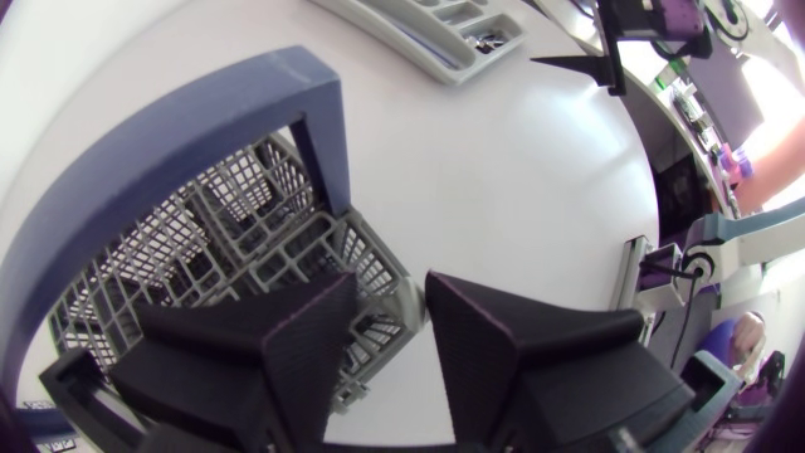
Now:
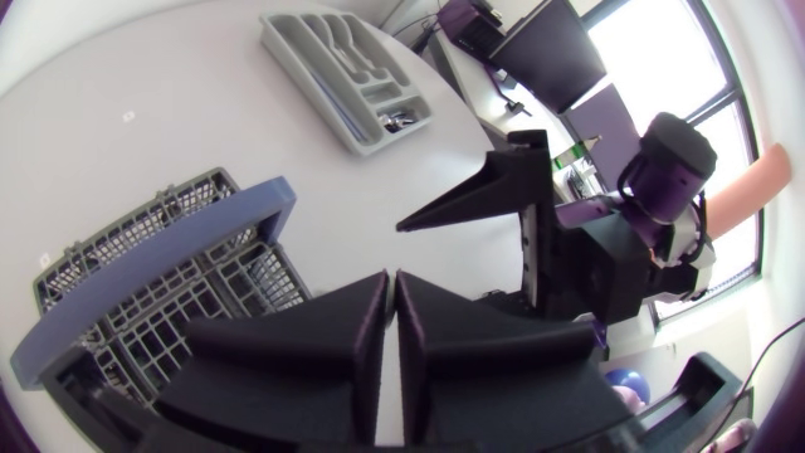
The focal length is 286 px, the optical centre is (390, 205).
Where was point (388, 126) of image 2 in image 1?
[478, 47]
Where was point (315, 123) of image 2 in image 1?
[388, 59]
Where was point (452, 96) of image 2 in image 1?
[537, 15]
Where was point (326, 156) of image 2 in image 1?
[411, 92]
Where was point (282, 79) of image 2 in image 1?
[336, 24]
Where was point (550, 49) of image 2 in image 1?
out of view
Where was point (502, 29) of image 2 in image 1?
out of view
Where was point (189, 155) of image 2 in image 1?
hidden
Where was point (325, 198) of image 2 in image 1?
[419, 141]
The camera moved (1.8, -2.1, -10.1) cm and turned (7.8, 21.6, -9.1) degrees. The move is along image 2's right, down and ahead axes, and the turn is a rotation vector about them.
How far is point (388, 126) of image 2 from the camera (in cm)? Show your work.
Match in image 1: (478, 47)
Lens distortion: too large to triangulate
Depth: about 54.3 cm
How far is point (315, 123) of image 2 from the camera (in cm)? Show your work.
Match in image 1: (388, 59)
Lens distortion: too large to triangulate
Depth: about 46.1 cm
